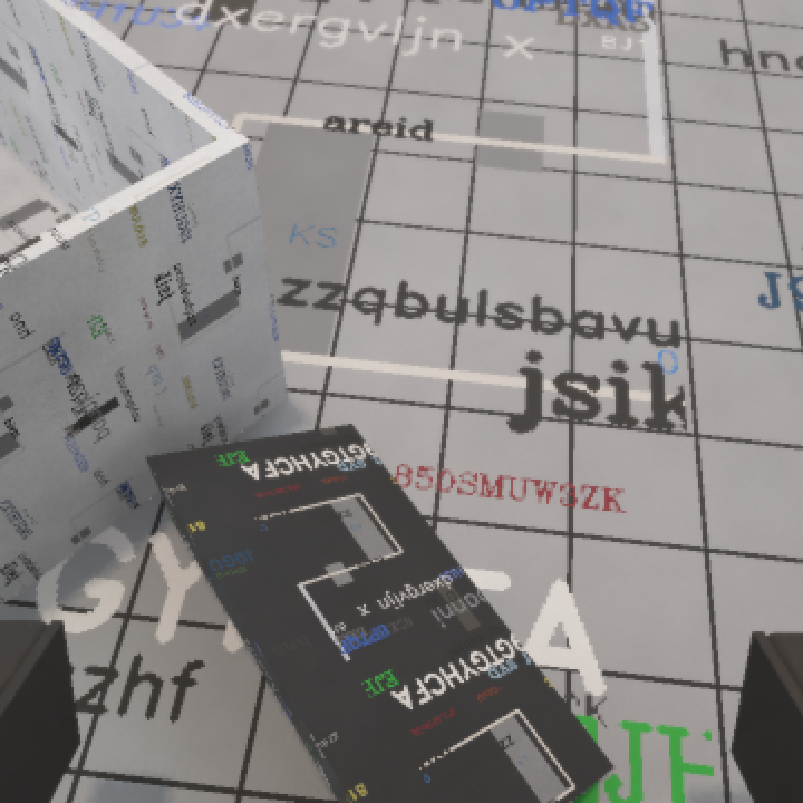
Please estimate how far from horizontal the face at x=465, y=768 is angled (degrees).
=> 30°
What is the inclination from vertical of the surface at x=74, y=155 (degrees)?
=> 0°
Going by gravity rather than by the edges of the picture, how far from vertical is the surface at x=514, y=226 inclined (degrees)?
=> 90°
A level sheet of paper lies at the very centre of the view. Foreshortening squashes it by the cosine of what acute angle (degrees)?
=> 35°
